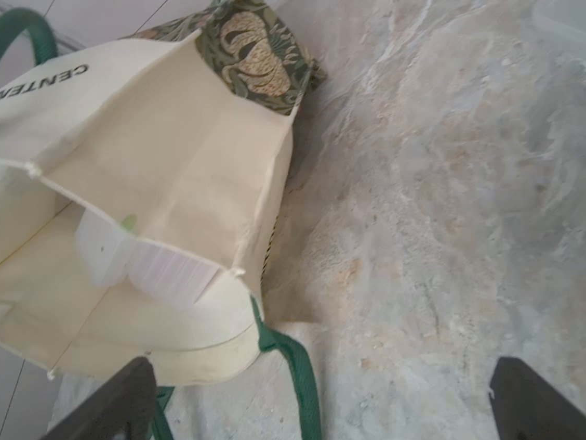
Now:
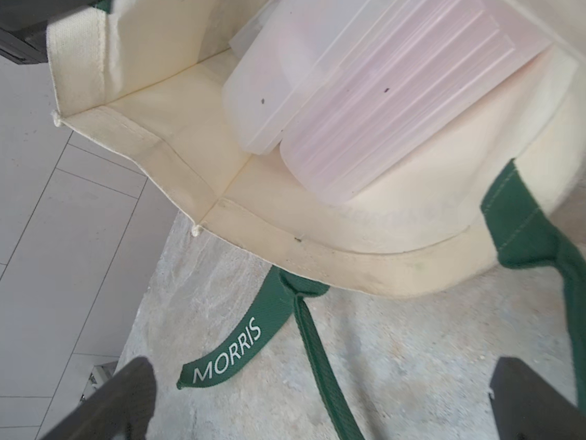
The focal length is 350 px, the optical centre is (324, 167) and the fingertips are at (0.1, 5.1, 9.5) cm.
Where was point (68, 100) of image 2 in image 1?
out of view
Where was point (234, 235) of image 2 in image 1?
[86, 367]
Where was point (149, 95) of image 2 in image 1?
[4, 269]
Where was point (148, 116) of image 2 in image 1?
[1, 290]
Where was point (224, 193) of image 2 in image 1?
[79, 332]
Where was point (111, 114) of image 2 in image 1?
out of view
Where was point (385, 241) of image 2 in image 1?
[219, 332]
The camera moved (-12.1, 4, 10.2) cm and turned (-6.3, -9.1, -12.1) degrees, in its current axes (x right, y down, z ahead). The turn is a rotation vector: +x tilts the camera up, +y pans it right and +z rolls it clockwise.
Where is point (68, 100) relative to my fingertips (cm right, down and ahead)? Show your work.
Match in image 1: out of view, so can't triangulate
Depth ≈ 22.8 cm
Right of the camera ≈ -16.7 cm
Down from the camera ≈ -4.1 cm
From the fingertips = (right, down, depth) - fingertips = (-16.7, -4.1, 22.8) - (0.1, 5.1, 9.5) = (-16.8, -9.2, 13.3) cm
Between the fingers? no
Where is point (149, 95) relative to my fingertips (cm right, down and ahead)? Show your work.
Match in image 1: (4, 269)
Lens distortion: small, but non-square pixels can throw off triangulation
Depth ≈ 27.4 cm
Right of the camera ≈ -13.7 cm
Down from the camera ≈ -5.3 cm
From the fingertips = (right, down, depth) - fingertips = (-13.7, -5.3, 27.4) - (0.1, 5.1, 9.5) = (-13.8, -10.4, 17.9) cm
Between the fingers? no
